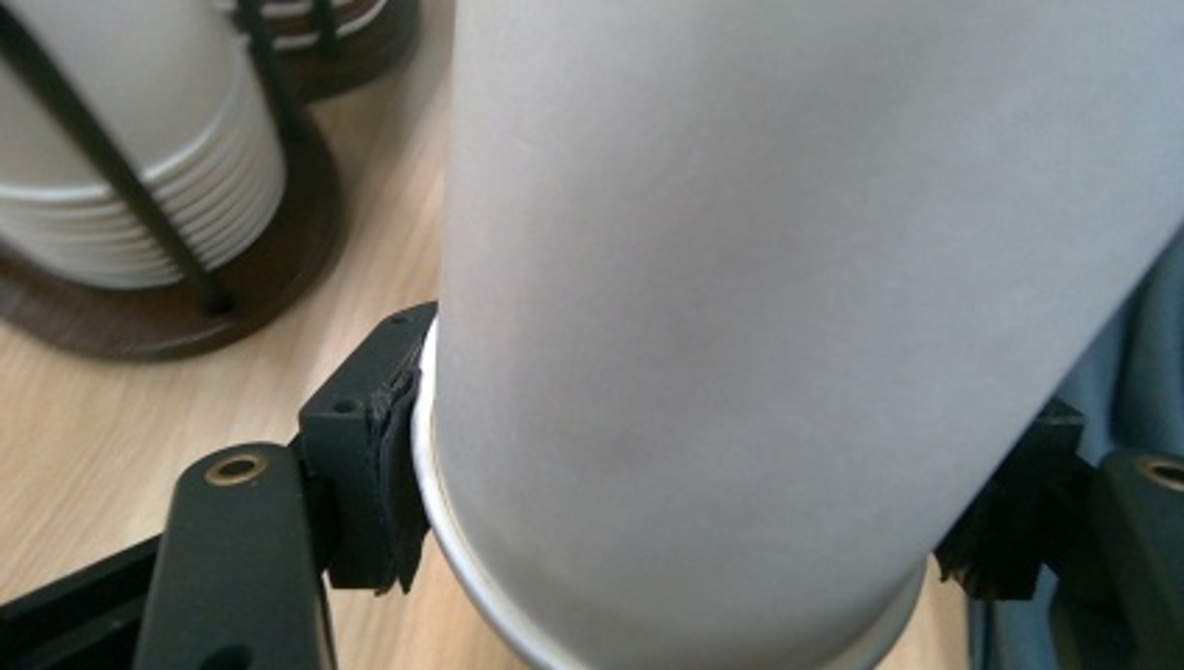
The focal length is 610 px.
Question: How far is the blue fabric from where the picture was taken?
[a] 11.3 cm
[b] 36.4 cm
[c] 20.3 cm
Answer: [c] 20.3 cm

